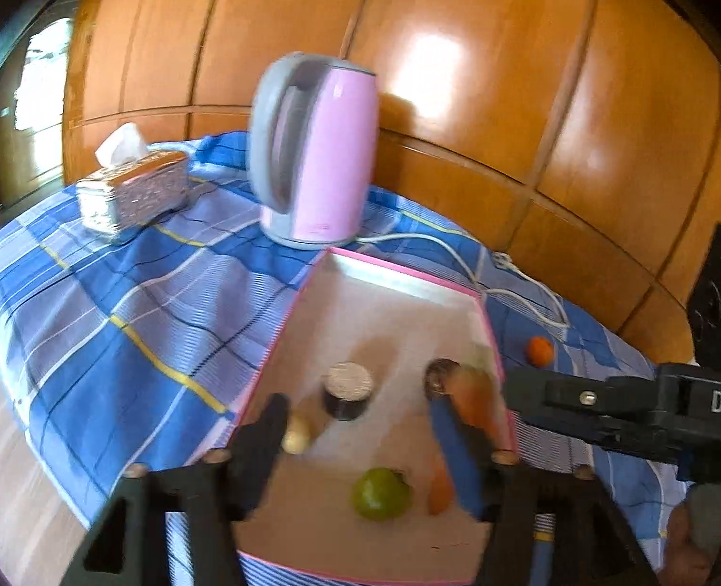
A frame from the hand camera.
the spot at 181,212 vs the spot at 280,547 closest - the spot at 280,547
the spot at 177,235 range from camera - 34.4 centimetres
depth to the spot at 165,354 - 19.2 centimetres
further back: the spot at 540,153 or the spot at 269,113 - the spot at 540,153
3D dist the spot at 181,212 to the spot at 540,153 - 61.0 centimetres
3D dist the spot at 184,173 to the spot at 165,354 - 33.5 centimetres
